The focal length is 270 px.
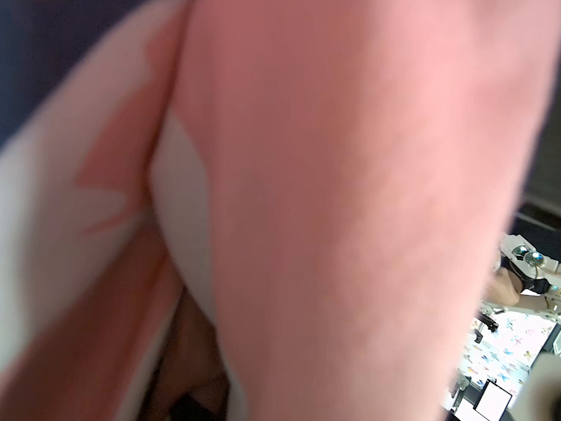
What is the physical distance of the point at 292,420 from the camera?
0.05m

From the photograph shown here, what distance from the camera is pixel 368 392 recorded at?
48 mm

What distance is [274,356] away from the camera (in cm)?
5.3

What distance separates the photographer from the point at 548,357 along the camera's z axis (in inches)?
4.31

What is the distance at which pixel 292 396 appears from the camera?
51mm

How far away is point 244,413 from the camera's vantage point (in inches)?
2.31

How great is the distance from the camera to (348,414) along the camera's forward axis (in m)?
0.05

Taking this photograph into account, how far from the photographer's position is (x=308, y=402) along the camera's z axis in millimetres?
50
